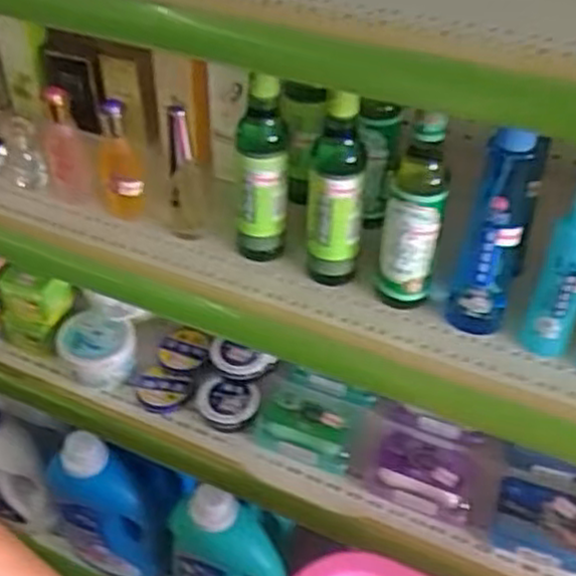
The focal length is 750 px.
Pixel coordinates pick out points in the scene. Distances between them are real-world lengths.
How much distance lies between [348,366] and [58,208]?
366 millimetres

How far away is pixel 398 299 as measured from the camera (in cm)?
68.3

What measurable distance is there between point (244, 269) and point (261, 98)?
0.182 meters

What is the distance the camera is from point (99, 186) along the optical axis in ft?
2.583

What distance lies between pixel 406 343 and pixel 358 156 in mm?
168

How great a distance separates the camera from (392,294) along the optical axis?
26.82 inches

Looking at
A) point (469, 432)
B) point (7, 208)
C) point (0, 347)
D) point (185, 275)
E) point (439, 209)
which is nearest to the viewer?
point (439, 209)

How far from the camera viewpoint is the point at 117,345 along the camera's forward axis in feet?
3.215

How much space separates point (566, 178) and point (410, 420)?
0.349m

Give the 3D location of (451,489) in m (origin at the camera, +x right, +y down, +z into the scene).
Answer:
(0.177, 0.218, 0.824)

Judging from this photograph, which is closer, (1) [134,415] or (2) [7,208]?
(2) [7,208]

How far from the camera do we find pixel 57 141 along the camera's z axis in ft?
2.525

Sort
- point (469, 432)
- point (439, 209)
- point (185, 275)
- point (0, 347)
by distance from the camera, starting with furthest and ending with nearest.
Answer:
1. point (0, 347)
2. point (469, 432)
3. point (185, 275)
4. point (439, 209)

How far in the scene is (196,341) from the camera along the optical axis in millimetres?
1007

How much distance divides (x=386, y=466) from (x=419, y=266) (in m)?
0.296

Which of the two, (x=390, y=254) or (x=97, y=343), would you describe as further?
(x=97, y=343)

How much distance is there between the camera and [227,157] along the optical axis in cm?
83.5

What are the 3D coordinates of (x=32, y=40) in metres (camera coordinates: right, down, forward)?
(-0.302, -0.293, 0.868)

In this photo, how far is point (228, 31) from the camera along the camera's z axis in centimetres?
50.4

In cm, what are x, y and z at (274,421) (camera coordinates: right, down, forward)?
(-1.6, 15.8, 89.0)

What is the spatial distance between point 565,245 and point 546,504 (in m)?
0.359

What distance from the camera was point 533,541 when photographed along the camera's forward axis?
31.12 inches
